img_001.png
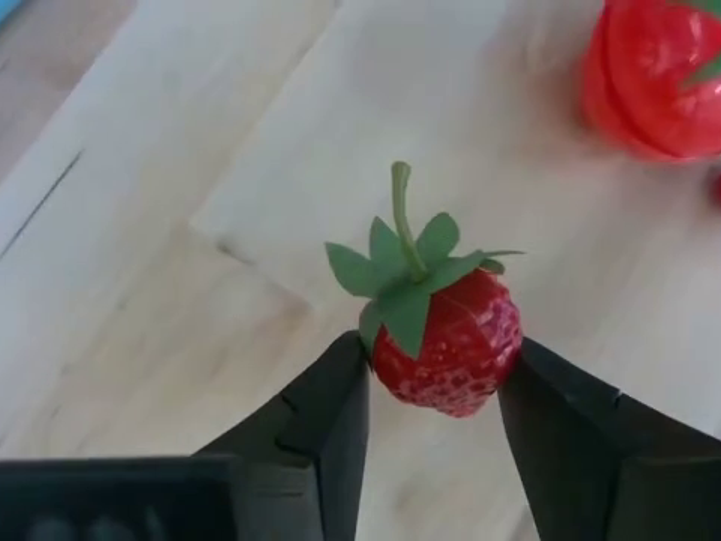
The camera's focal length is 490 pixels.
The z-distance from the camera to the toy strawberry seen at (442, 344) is 8.5cm.
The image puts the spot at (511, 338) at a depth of 8.9cm.
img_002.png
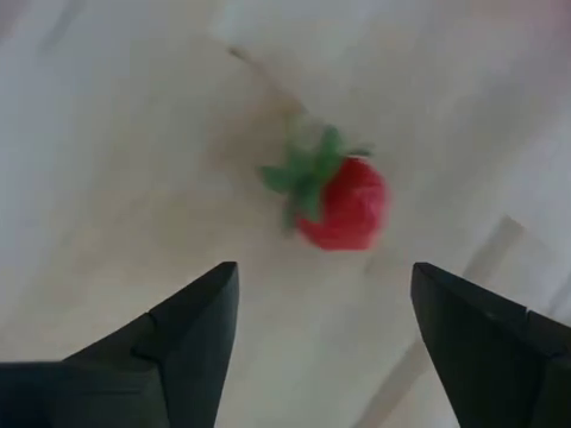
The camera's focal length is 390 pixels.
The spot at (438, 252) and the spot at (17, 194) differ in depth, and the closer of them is the spot at (17, 194).
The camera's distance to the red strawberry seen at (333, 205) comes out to 12.6cm.
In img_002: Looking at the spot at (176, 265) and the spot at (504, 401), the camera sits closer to the spot at (504, 401).
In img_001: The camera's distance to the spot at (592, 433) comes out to 6.4cm.
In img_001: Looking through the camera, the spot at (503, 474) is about 14.7cm away.
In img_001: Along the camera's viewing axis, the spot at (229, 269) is 14.4cm out.
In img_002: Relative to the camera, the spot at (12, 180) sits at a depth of 12.8cm.
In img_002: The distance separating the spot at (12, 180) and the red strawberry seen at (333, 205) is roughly 10.4cm.
